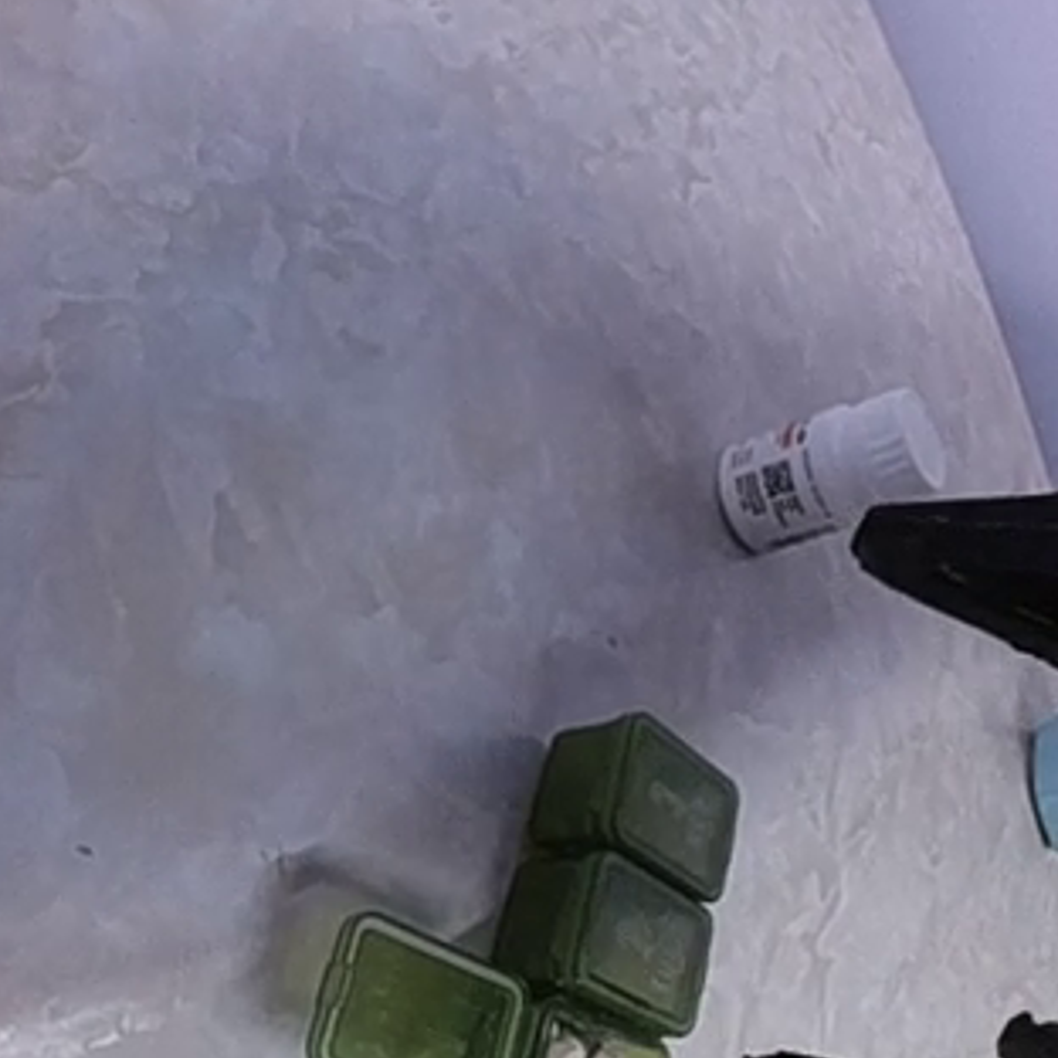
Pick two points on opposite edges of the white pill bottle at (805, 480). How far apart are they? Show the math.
Real span ≈ 6.3 cm
Edges: (725, 511), (938, 431)
Span in pixels = sqrt((938 - 725)^2 + (511 - 431)^2) = 228 px
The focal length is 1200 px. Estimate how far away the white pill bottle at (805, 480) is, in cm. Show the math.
Depth = focal length * real span / span in pixels = 1200 * 6.3 / 228 = 33.2 cm
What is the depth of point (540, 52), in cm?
33.3
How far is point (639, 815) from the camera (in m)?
0.22
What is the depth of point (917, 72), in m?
0.69
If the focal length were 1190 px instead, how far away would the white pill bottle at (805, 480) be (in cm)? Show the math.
Depth = focal length * real span / span in pixels = 1190 * 6.3 / 228 = 32.9 cm
